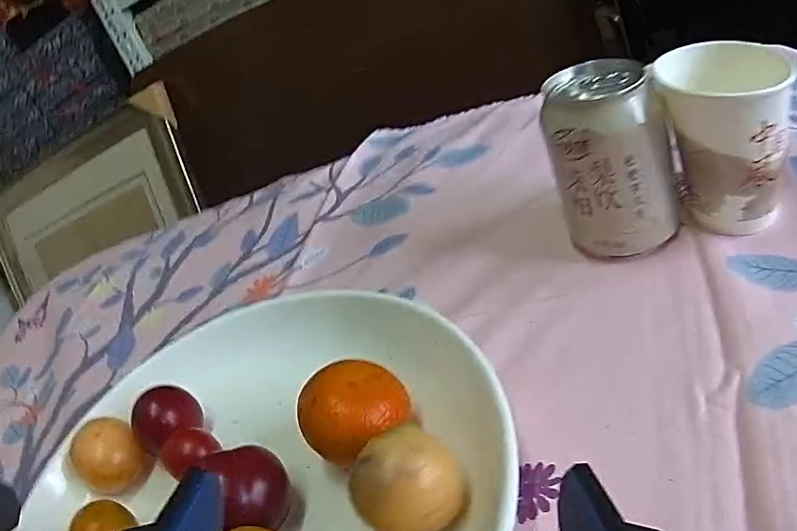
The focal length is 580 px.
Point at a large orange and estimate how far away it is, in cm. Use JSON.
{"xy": [349, 403], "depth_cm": 21.8}
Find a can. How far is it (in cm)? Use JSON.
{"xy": [601, 113], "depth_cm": 23.9}
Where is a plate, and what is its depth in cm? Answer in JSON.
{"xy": [249, 359], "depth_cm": 31.0}
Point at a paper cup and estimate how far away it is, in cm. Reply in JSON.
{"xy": [726, 96], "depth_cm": 20.5}
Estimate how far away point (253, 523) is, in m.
0.208
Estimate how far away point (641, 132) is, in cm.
24.0
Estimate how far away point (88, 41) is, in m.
1.067
